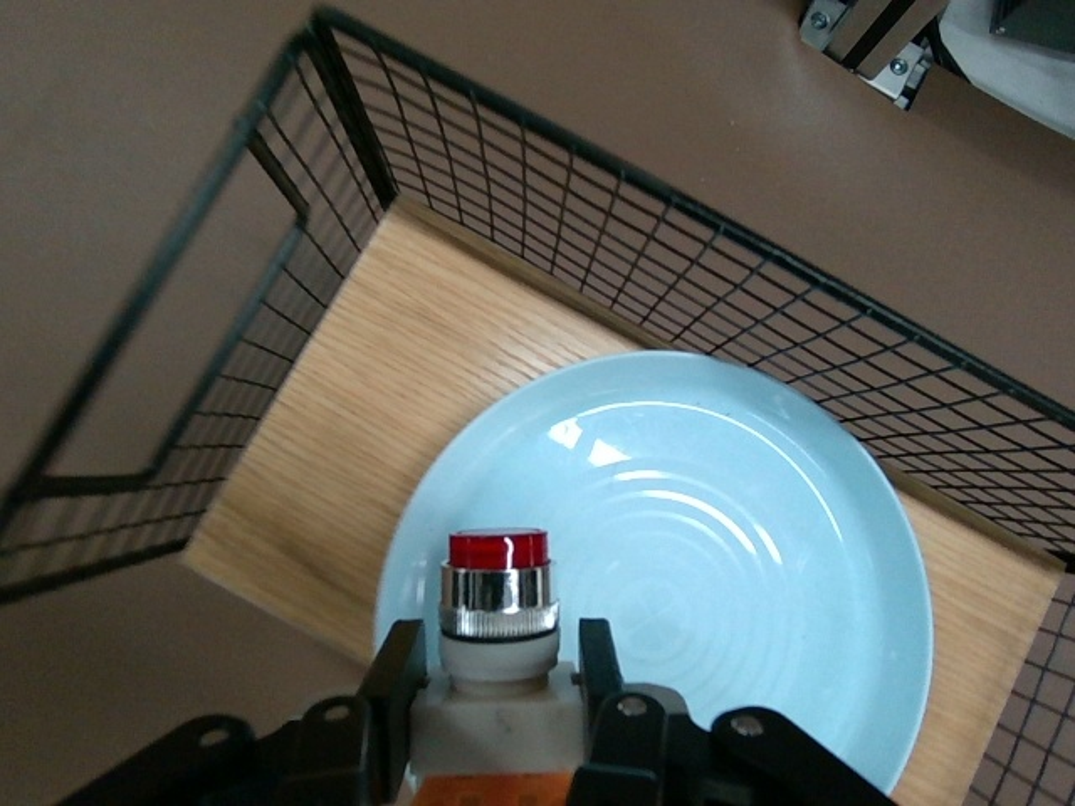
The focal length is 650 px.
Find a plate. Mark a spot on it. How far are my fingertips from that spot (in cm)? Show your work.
Where the fingertips would meet: pixel (501, 656), depth ≈ 16.4 cm
Plate: pixel (756, 573), depth ≈ 22.8 cm
Ahead = object depth - fingertip depth = 22.8 - 16.4 = 6.4 cm
Right of the fingertips ≈ 8.6 cm
Down from the fingertips ≈ -0.5 cm
Total distance = √(ahead² + right² + down²) = √(6.4² + 8.6² + (-0.5)²) = 10.7 cm
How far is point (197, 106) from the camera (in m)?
0.395
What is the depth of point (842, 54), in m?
0.411
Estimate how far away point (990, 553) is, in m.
0.237
